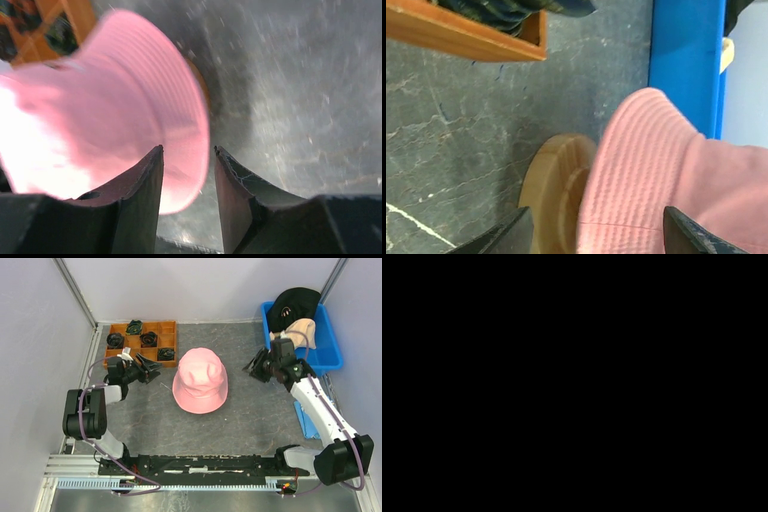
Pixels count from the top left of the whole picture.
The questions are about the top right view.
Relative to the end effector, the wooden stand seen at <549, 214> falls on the left.
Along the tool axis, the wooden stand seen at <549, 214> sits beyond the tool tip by 71 millimetres.
